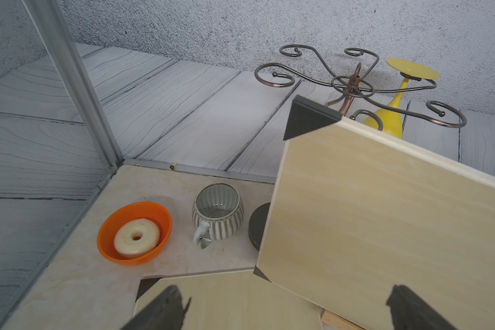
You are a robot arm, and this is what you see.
need to line the fingers up with the orange bowl at [108, 228], which way, left or right?
left
